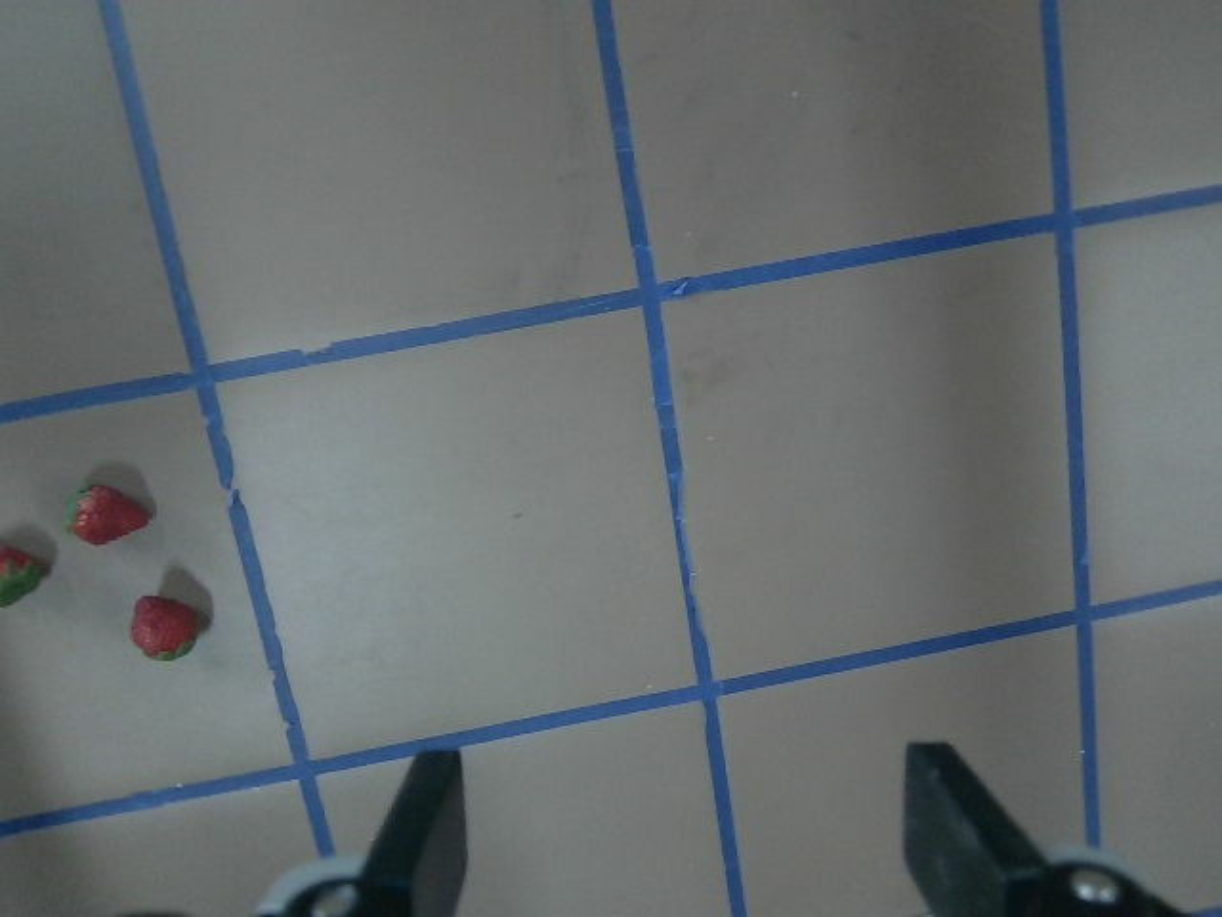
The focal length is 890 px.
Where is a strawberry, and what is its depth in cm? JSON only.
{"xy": [104, 514], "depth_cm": 46.4}
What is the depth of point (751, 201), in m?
0.478
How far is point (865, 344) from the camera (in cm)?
50.0
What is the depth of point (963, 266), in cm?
49.5
